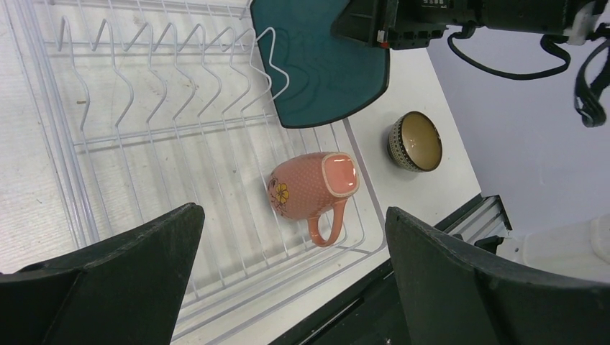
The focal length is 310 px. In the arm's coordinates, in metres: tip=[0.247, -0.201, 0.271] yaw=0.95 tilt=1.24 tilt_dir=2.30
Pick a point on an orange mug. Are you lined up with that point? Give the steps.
Orange mug: pixel (313, 185)
Going straight down, the gripper lands at: (177, 244)
Error right in the image ~ 0.110 m
Error up in the image ~ 0.061 m
Image right, in the arm's axes = (cos(yaw), sin(yaw)) = (cos(0.95), sin(0.95)) = (0.582, 0.813)
Image up, in the arm's axes = (-sin(yaw), cos(yaw)) = (-0.813, 0.582)
Move = error right * image right + error up * image up = 0.110 * (0.582, 0.813) + 0.061 * (-0.813, 0.582) = (0.014, 0.125) m
New position = tip + move = (0.247, -0.201) + (0.014, 0.125) = (0.261, -0.076) m
Length of the move = sqrt(0.014**2 + 0.125**2) = 0.126 m
Lined up (within 0.02 m)? 0.126 >= 0.02, so no
